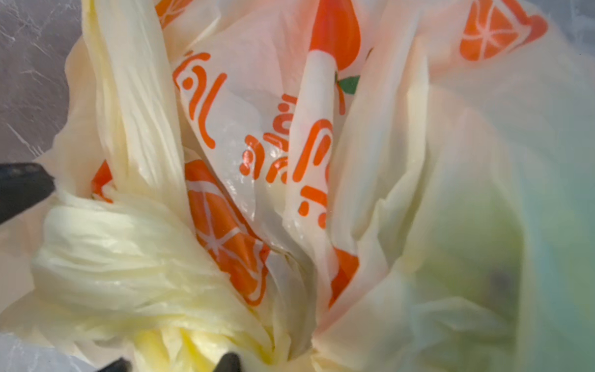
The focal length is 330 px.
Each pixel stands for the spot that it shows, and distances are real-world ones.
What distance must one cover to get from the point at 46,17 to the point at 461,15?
12.23 inches

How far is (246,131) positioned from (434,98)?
58mm

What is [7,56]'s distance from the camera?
275mm

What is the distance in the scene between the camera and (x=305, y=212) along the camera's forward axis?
94 mm

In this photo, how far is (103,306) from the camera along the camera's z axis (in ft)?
0.311

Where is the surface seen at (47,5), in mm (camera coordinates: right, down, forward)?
(-203, -137, 265)

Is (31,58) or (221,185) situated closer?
(221,185)

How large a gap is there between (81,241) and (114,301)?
0.018m

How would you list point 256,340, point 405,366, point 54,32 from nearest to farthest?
point 405,366
point 256,340
point 54,32

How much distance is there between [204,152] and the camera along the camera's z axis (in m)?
0.112

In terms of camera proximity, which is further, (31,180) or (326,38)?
(326,38)

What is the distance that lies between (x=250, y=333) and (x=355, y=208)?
0.047 m

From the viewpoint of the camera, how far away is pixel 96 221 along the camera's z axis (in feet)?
0.306

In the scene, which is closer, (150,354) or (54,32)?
(150,354)

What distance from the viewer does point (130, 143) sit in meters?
0.105

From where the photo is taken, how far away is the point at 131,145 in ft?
0.345

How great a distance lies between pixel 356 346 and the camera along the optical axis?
79 millimetres

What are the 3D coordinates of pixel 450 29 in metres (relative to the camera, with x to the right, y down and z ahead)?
(0.048, -0.046, 0.104)

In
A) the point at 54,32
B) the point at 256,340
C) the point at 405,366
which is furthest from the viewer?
the point at 54,32

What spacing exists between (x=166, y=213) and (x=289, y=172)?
0.039 meters

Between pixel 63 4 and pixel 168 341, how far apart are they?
0.929 feet

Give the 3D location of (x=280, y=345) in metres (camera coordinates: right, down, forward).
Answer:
(-0.005, 0.046, 0.102)

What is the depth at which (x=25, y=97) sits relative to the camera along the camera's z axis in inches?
10.55
